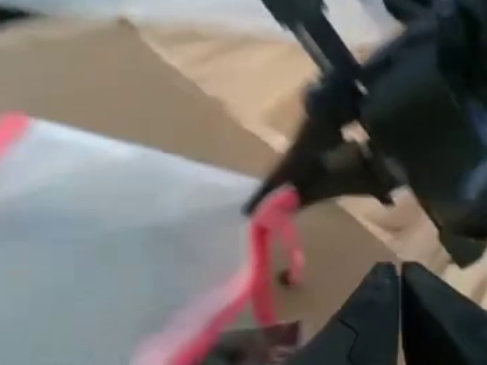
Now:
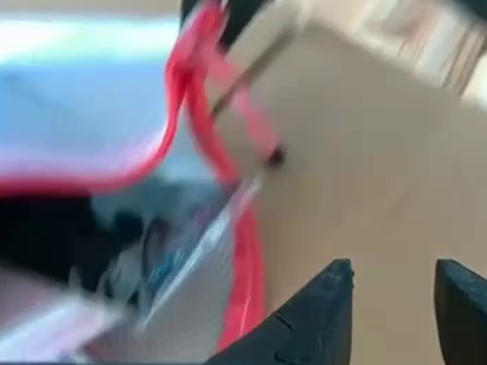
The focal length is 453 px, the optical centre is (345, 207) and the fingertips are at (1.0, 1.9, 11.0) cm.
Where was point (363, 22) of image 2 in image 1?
[365, 216]
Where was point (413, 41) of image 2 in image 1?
[400, 237]
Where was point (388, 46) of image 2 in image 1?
[385, 234]
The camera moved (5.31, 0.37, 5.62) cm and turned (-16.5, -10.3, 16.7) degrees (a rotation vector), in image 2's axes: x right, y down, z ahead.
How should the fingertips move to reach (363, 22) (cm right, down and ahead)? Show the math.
Same point in image 1: (365, 216)
Lens distortion: small
With the camera's turn undone = (365, 216) rotated by (16.5, 10.3, -16.7) degrees = (432, 64)
Disparity in x = 432 − 363 = 69 px
Pixels from centre = 432 − 345 = 87 px
Depth = (focal length × move right − pixels from centre × move ahead) ÷ disparity = (453 × 5.31 − 87 × 5.62) ÷ 69 = (2405.43 − 488.94) ÷ 69 = 1916.49 ÷ 69 = 27.8 cm
Right of the camera = (x − centre x) × depth ÷ focal length = (363 − 345) × 27.8 ÷ 453 = 1.1 cm
Down from the camera = (y − centre y) × depth ÷ focal length = (22 − 207) × 27.8 ÷ 453 = -11.4 cm
From the fingertips = (right, down, depth) − fingertips = (1.1, -11.4, 27.8) − (1.0, 1.9, 11.0) = (0.1, -13.3, 16.8) cm
Between the fingers? no
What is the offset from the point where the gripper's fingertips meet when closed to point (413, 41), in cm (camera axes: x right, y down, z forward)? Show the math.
Same point in image 1: (400, 237)
Lens distortion: small
With the camera's turn undone = (400, 237) rotated by (16.5, 10.3, -16.7) degrees = (475, 74)
Disparity in x = 475 − 413 = 62 px
Pixels from centre = 475 − 345 = 130 px
Depth = (focal length × move right − pixels from centre × move ahead) ÷ disparity = (453 × 5.31 − 130 × 5.62) ÷ 62 = (2405.43 − 730.6) ÷ 62 = 1674.83 ÷ 62 = 27.0 cm
Right of the camera = (x − centre x) × depth ÷ focal length = (413 − 345) × 27.0 ÷ 453 = 4.1 cm
Down from the camera = (y − centre y) × depth ÷ focal length = (41 − 207) × 27.0 ÷ 453 = -9.9 cm
From the fingertips = (right, down, depth) − fingertips = (4.1, -9.9, 27.0) − (1.0, 1.9, 11.0) = (3.1, -11.8, 16.0) cm
Between the fingers? no
